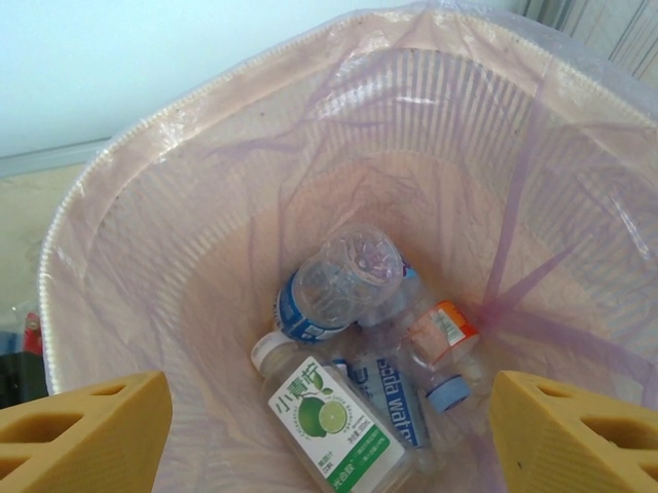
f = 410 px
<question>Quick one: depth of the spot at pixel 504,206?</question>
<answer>10.7 in</answer>
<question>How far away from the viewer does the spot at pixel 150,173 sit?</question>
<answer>8.6 in</answer>
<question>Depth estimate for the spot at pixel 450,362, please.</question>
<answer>14.6 in</answer>
